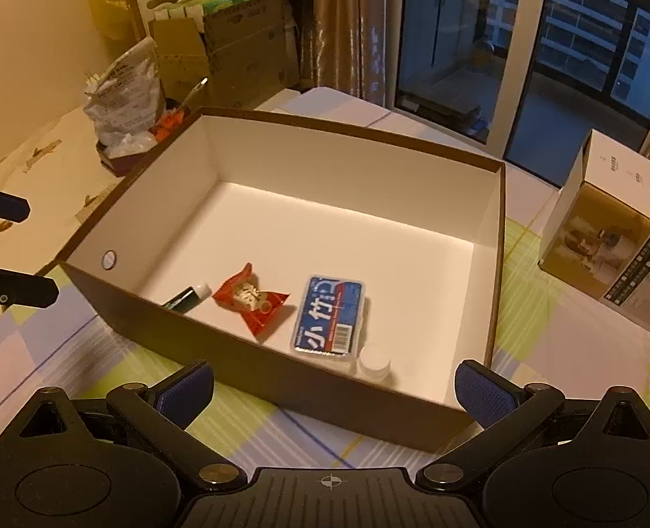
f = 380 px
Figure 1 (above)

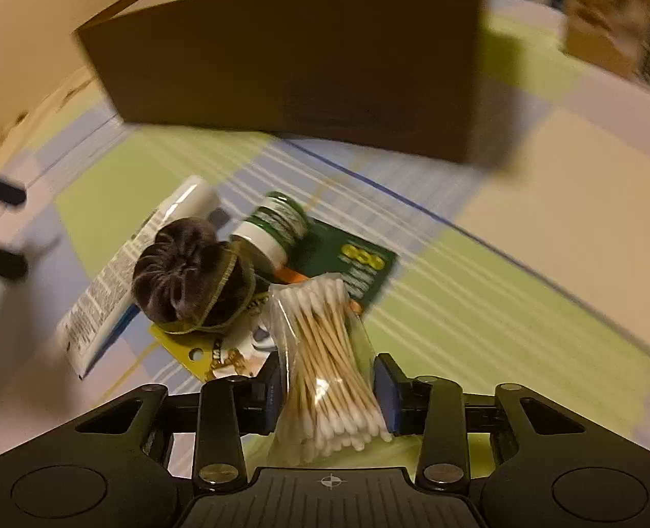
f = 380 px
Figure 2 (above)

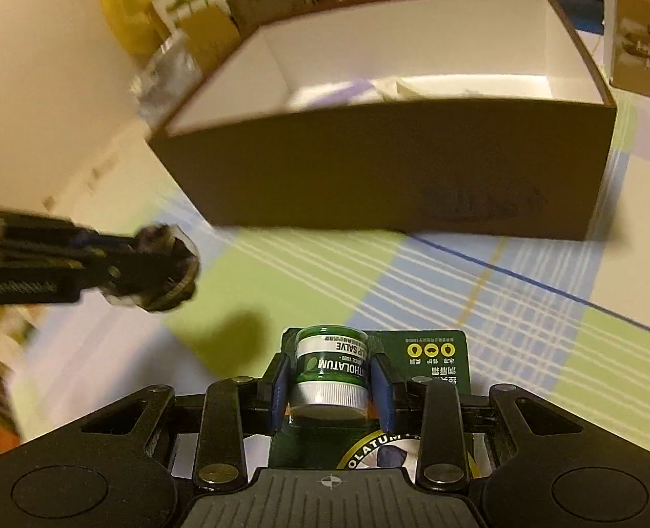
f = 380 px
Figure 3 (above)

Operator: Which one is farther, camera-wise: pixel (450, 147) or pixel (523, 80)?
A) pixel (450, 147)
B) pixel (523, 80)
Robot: B) pixel (523, 80)
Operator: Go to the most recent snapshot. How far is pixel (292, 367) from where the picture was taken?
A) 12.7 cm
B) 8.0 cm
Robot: A) 12.7 cm
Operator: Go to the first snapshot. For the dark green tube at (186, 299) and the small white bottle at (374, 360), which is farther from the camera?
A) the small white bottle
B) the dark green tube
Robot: B) the dark green tube
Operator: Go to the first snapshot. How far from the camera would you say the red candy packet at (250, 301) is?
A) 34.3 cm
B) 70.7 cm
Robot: A) 34.3 cm
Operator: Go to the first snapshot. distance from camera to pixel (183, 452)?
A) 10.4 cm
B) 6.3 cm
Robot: B) 6.3 cm
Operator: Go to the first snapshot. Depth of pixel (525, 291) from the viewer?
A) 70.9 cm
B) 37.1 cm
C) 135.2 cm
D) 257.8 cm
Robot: B) 37.1 cm
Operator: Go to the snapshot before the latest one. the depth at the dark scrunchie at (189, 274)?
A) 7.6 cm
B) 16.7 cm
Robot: B) 16.7 cm
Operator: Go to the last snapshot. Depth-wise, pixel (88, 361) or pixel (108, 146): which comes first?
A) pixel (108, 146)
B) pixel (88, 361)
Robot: B) pixel (88, 361)
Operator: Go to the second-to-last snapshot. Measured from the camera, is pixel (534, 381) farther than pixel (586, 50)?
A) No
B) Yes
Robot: A) No
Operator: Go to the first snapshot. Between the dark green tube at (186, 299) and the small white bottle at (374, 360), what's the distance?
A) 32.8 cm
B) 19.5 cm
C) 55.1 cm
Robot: B) 19.5 cm
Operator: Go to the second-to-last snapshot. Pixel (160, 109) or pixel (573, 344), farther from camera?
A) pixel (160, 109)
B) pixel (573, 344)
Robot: A) pixel (160, 109)
